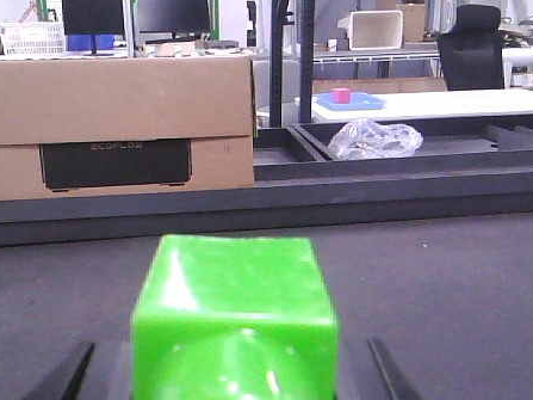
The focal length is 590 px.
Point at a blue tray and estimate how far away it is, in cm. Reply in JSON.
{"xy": [361, 100], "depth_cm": 232.8}
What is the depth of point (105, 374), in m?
0.100
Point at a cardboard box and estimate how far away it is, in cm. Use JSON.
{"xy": [75, 127], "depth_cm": 93.2}
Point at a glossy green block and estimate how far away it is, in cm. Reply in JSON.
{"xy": [235, 321], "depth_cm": 8.8}
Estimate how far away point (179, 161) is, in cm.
97.1
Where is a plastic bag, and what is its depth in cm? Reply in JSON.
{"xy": [361, 139], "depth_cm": 173.1}
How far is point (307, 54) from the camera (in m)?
1.869
